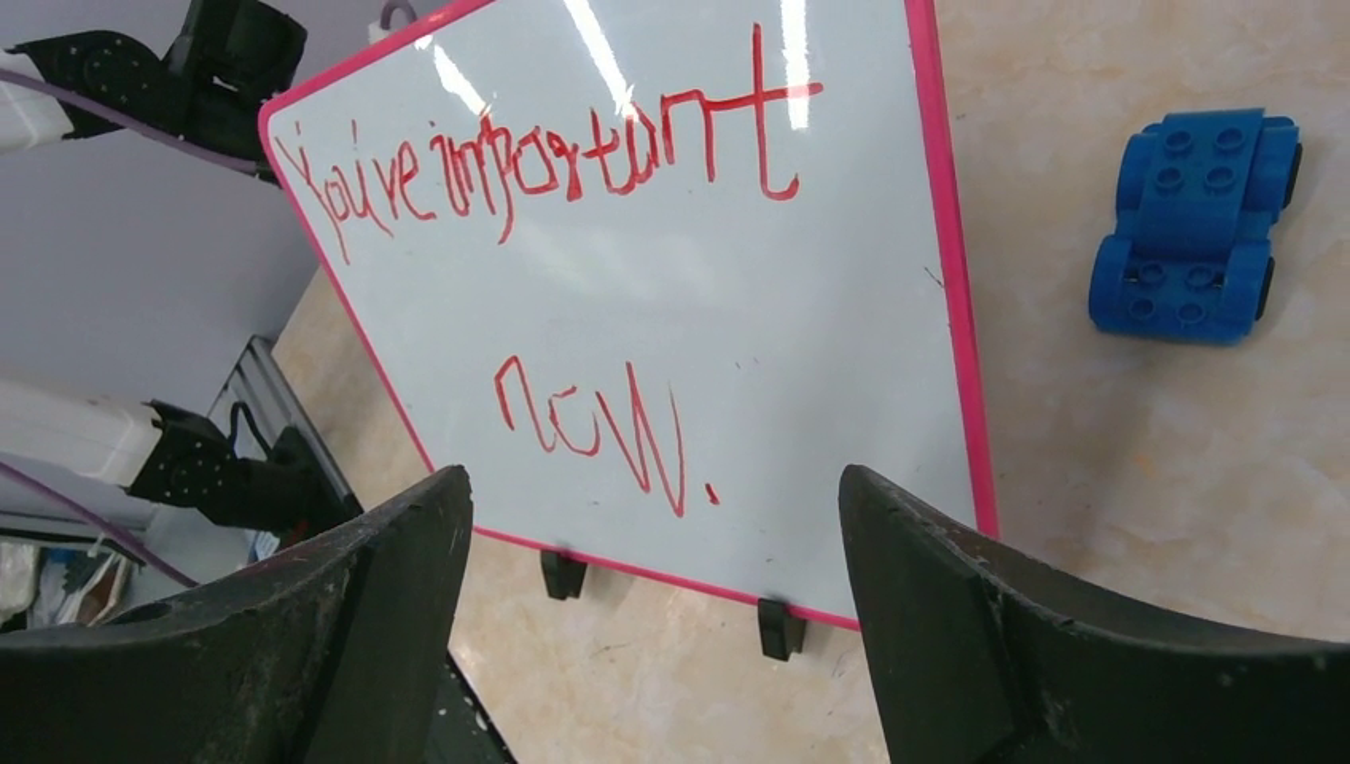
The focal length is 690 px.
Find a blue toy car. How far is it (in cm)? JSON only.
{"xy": [1183, 269], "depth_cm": 27.3}
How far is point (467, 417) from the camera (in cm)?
39.4
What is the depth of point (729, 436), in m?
0.283
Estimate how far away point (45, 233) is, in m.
0.679
